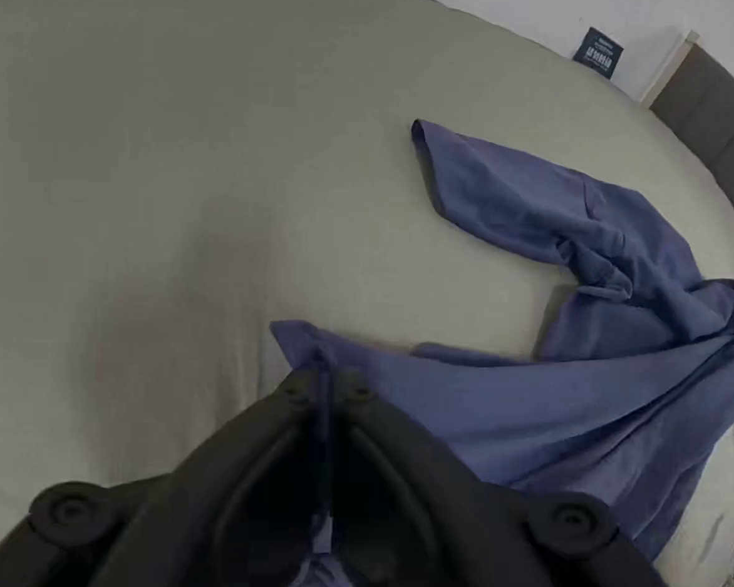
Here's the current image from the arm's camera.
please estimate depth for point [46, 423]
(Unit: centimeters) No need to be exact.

11 cm

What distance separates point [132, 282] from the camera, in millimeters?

154 mm

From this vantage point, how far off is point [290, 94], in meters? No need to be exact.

0.26 m

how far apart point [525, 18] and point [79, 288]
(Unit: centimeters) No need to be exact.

106 cm

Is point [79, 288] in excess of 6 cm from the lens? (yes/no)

Yes

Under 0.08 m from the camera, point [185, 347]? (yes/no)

No

